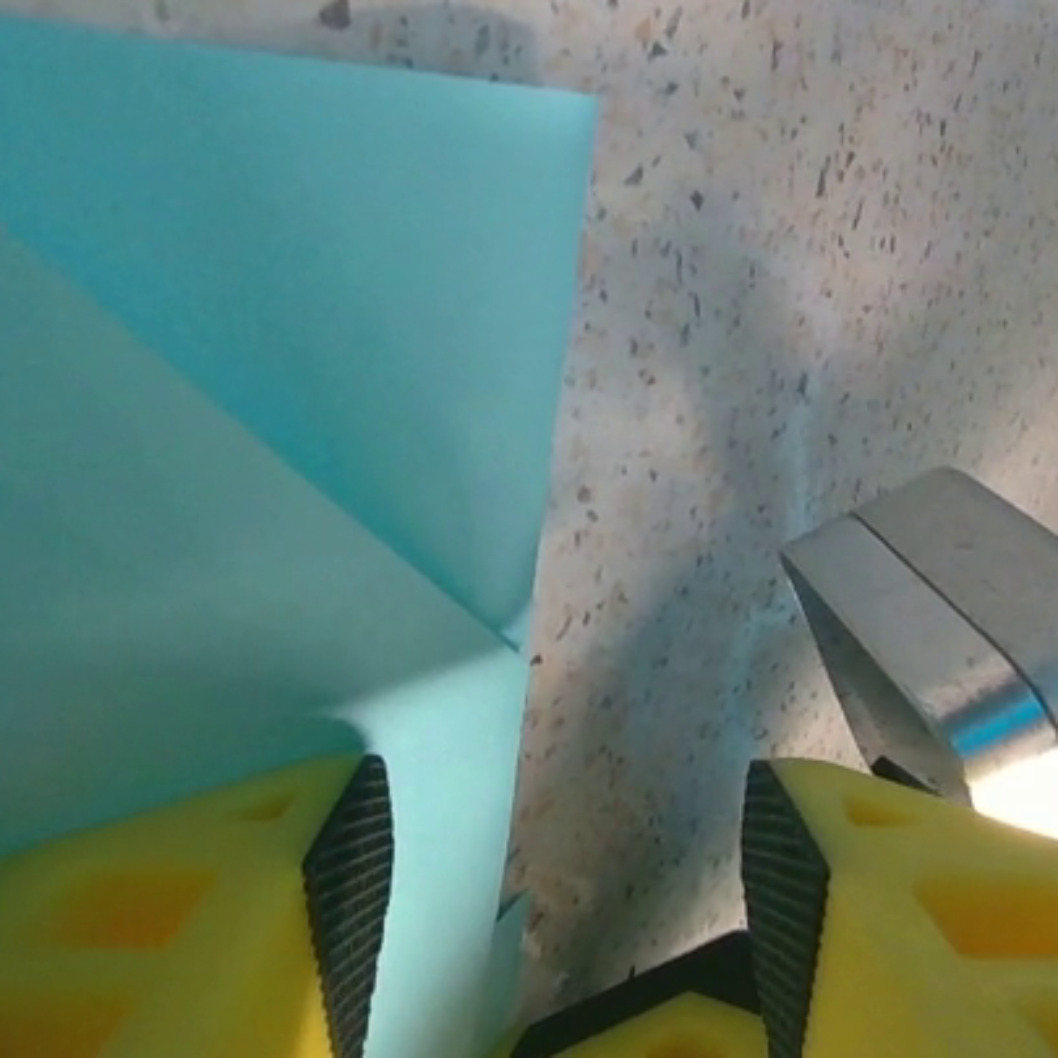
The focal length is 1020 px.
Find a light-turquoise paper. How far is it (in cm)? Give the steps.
Position in the image: (142, 359)
Edges: (60, 830), (156, 42)
Span in pixels = sqrt((156 - 60)^2 + (830 - 42)^2) = 794 px
True span ≈ 5.5 cm
Depth = focal length * true span / span in pixels = 1020 * 5.5 / 794 = 7.1 cm
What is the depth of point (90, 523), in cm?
6.8
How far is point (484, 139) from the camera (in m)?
0.09
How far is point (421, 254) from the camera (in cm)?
8.7
